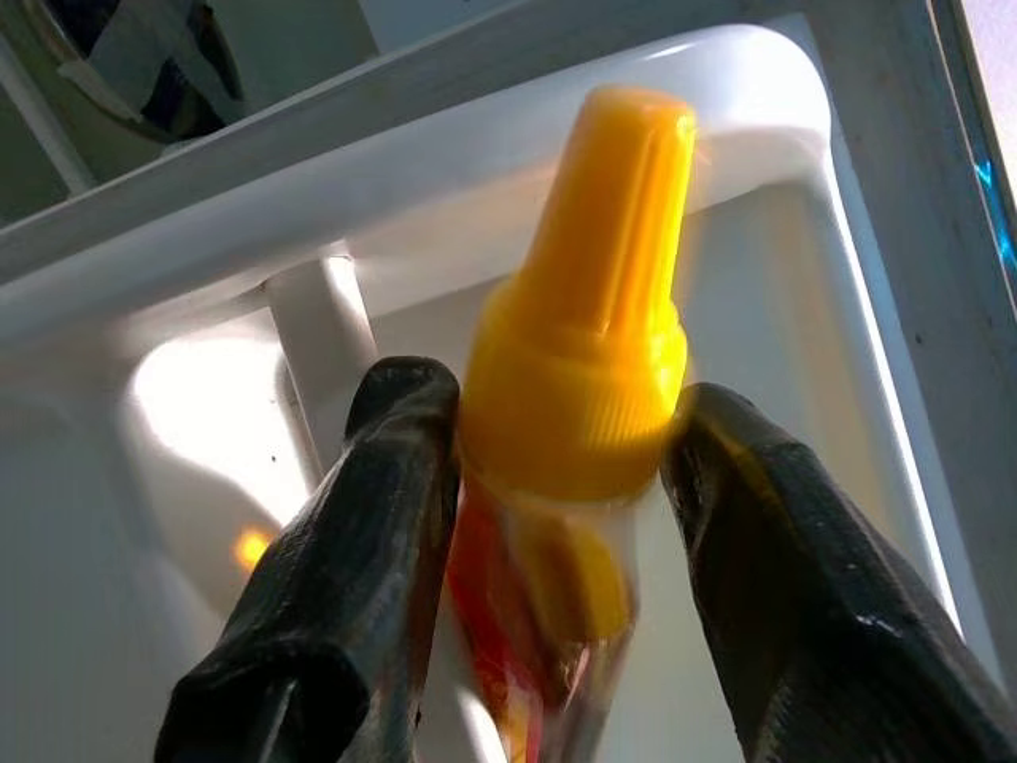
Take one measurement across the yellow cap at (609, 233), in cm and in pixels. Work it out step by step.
Real span ≈ 5.1 cm
Endpoints: (544, 495), (645, 91)
Span in pixels = √((645 - 544)² + (495 - 91)²) = 416 px
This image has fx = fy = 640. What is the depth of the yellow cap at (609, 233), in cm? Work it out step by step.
Depth = focal length × real span / span in pixels = 640 × 5.1 / 416 = 7.8 cm
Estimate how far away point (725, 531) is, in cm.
7.3
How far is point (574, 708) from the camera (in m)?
0.114
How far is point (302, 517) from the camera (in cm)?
6.6
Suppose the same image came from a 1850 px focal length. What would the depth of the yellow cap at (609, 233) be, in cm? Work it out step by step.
Depth = focal length × real span / span in pixels = 1850 × 5.1 / 416 = 22.7 cm
